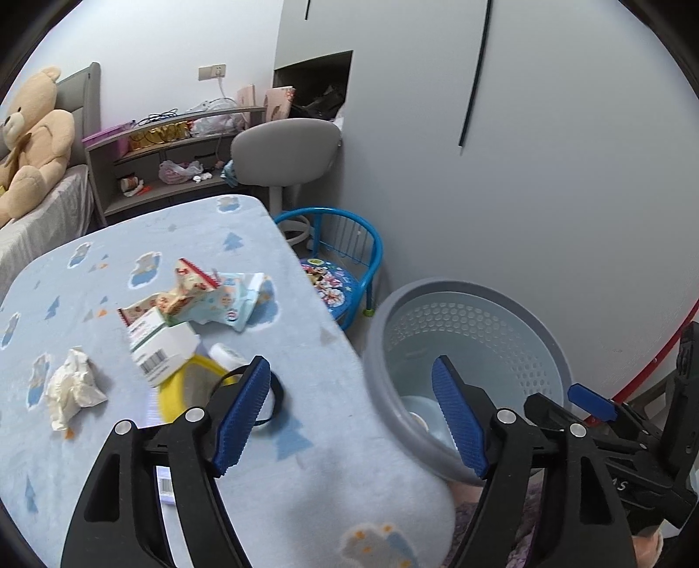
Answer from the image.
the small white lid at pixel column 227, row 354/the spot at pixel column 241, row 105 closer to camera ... The small white lid at pixel column 227, row 354
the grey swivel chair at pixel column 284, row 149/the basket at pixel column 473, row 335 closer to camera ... The basket
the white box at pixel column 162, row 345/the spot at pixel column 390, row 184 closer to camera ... The white box at pixel column 162, row 345
